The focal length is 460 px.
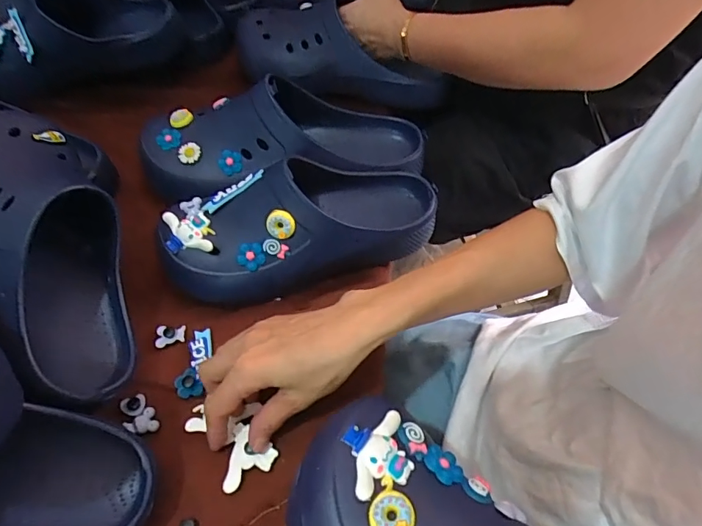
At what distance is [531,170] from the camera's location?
557mm

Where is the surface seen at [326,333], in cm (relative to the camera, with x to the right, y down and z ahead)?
(-1.7, 4.9, 31.7)

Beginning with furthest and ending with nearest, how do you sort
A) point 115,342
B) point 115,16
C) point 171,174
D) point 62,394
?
1. point 115,16
2. point 171,174
3. point 115,342
4. point 62,394

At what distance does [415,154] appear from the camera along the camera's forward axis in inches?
19.16

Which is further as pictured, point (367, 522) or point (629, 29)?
point (629, 29)

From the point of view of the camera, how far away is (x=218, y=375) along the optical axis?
0.339 meters

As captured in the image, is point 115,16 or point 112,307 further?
point 115,16

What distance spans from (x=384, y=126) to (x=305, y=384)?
0.325 metres

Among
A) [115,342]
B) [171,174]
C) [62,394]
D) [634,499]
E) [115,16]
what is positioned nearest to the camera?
[634,499]

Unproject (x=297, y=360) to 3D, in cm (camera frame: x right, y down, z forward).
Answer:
(-3.6, 6.6, 31.0)

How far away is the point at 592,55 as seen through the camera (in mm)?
430

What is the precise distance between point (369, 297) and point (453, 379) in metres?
0.188

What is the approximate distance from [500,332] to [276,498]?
0.287 m

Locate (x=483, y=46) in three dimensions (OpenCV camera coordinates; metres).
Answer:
(0.143, -0.233, 0.491)

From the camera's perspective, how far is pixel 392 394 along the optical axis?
0.488 meters

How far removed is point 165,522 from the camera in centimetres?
32.9

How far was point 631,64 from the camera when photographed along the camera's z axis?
0.421 m

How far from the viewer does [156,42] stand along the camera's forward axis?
0.572 meters

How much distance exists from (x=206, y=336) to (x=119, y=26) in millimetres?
522

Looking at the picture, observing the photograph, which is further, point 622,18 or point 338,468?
point 622,18

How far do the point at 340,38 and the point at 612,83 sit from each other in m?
0.317

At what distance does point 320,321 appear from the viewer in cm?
32.4

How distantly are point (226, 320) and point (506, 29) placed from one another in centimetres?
40.6
